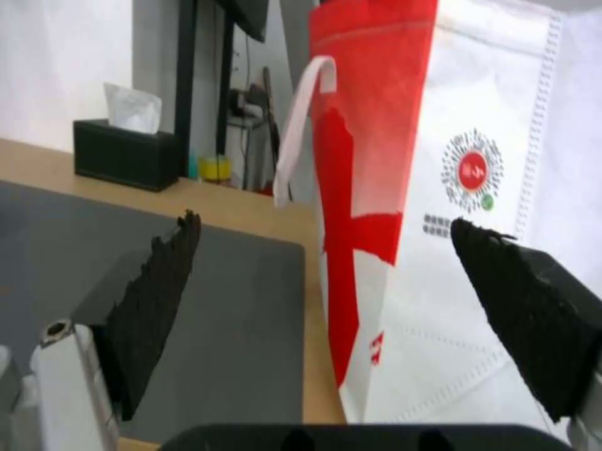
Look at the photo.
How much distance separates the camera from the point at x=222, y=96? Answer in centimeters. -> about 139.1 centimeters
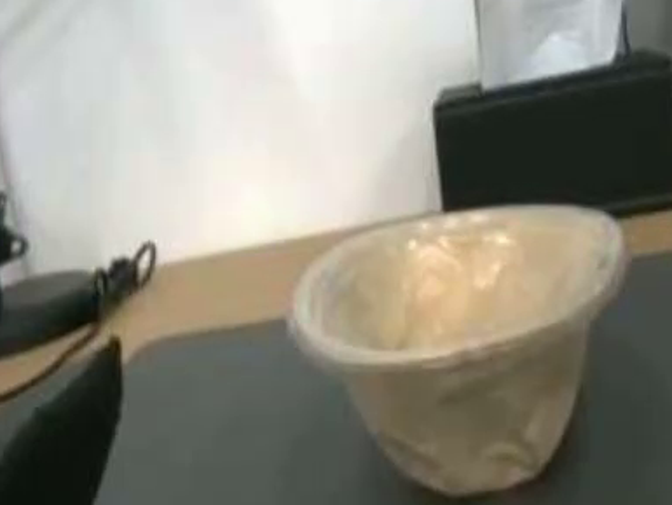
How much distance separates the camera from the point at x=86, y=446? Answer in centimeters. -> about 11.4 centimeters
